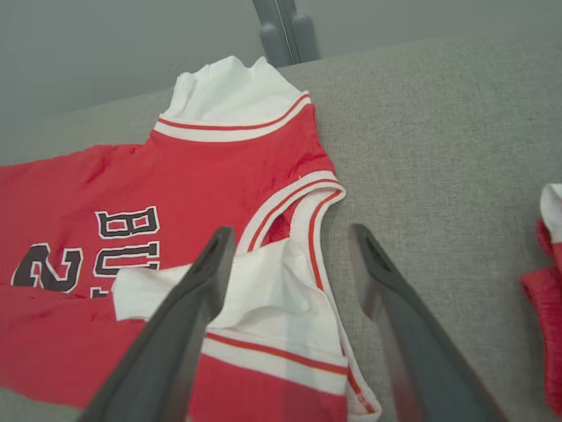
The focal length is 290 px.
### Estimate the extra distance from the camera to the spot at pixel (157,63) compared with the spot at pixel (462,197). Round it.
42 cm

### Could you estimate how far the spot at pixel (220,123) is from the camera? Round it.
24 cm

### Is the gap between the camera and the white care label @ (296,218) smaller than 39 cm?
I can't find the white care label in this picture.

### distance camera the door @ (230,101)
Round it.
I can't find the door in this picture.

